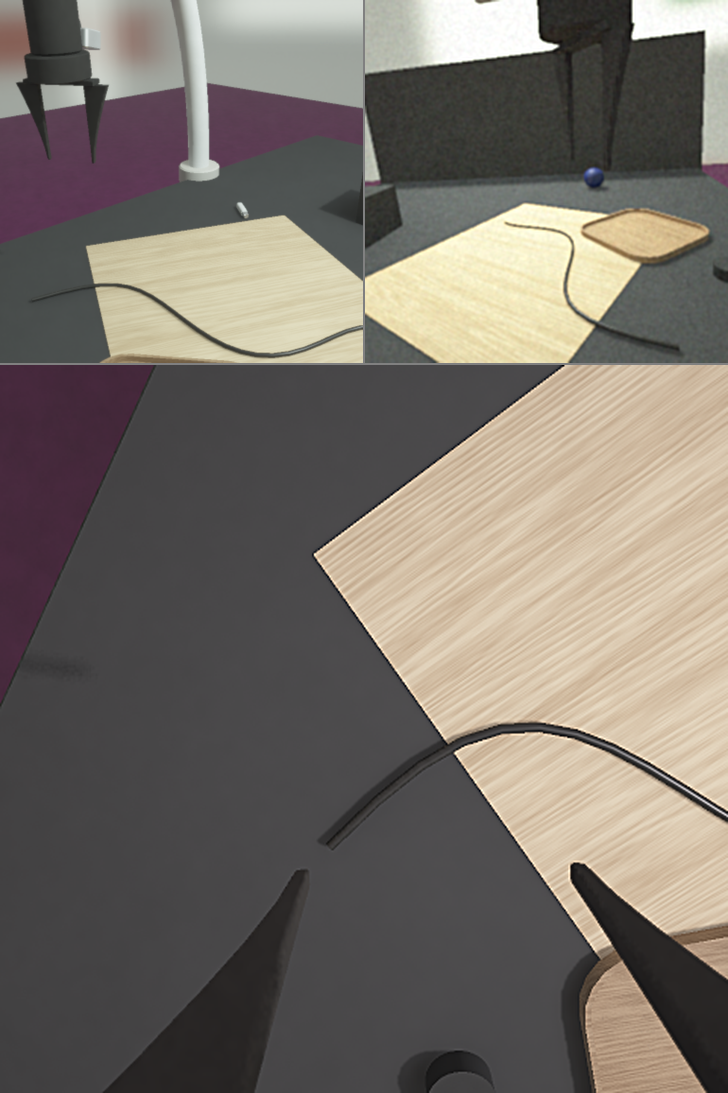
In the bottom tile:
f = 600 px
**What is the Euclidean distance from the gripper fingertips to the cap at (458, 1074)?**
9.9 in

